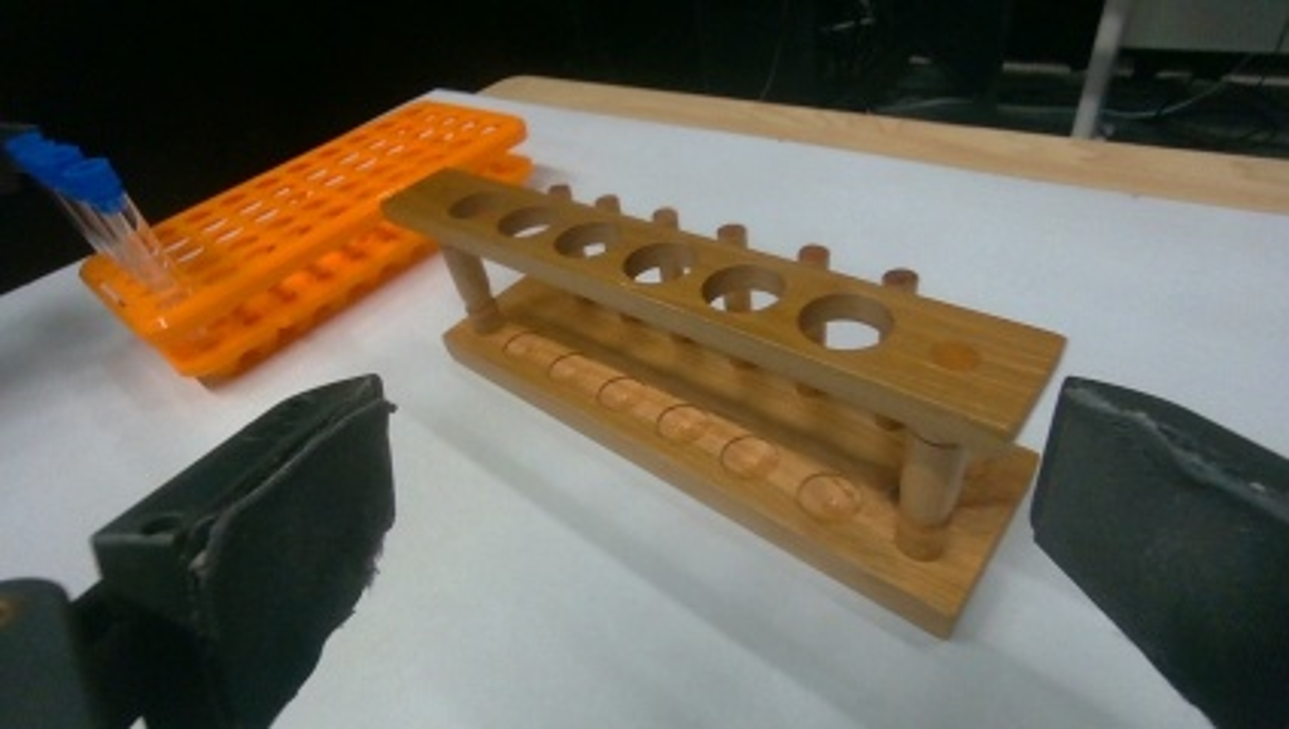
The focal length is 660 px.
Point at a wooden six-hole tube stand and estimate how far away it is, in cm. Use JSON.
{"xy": [907, 417], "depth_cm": 14.4}
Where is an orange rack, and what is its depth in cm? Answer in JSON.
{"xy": [284, 247], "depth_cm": 34.1}
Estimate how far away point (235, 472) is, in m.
0.06
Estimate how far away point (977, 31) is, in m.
1.54
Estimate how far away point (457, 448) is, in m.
0.28
